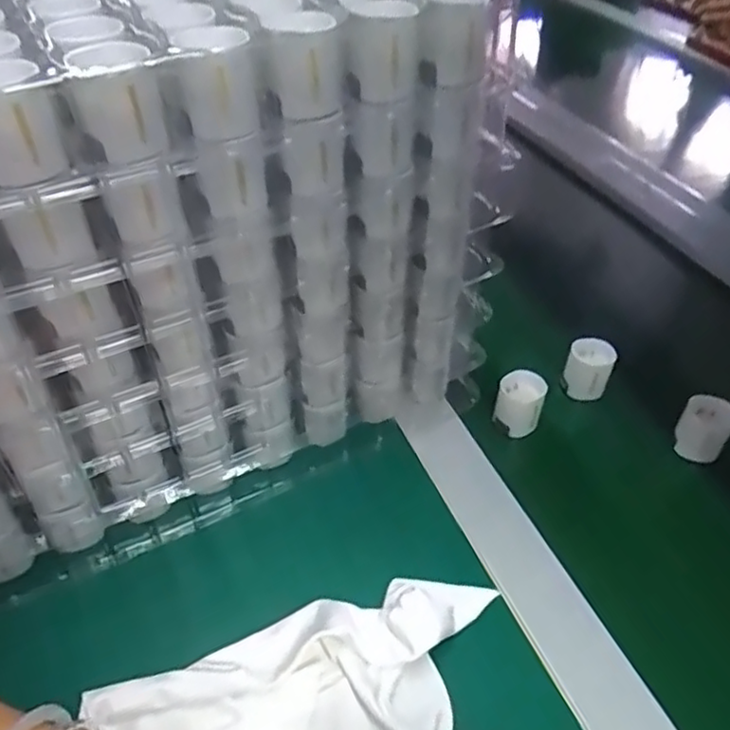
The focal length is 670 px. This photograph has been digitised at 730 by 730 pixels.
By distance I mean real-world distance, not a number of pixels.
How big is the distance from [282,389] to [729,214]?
88.2cm

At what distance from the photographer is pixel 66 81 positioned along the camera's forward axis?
0.761 feet

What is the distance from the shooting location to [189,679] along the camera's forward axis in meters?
0.321

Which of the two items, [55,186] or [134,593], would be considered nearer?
[55,186]

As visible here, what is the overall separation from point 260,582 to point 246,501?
55mm

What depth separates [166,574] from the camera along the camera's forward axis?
0.393 m

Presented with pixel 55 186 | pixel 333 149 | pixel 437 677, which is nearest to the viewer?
pixel 55 186

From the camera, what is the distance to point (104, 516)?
0.358 m

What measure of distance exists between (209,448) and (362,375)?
0.337 feet

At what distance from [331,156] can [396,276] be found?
0.093m

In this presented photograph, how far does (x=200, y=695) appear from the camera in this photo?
31.8cm

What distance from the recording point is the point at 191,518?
1.304 feet

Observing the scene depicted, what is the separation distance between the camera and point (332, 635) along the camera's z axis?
0.326m

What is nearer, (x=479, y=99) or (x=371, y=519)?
(x=479, y=99)

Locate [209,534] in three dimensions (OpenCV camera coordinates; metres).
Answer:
(-0.093, 0.100, 0.398)

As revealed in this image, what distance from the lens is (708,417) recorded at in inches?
17.43

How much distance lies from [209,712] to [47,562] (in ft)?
0.416

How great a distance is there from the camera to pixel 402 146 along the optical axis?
12.91 inches

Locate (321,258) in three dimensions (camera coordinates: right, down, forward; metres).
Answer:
(-0.022, -0.054, 0.342)

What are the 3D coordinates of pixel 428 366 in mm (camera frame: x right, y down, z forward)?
(42, 1, 436)

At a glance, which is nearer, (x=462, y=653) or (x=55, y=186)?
(x=55, y=186)

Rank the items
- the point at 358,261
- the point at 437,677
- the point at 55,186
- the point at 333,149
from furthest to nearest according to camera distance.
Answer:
the point at 358,261, the point at 437,677, the point at 333,149, the point at 55,186

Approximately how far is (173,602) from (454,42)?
0.342m
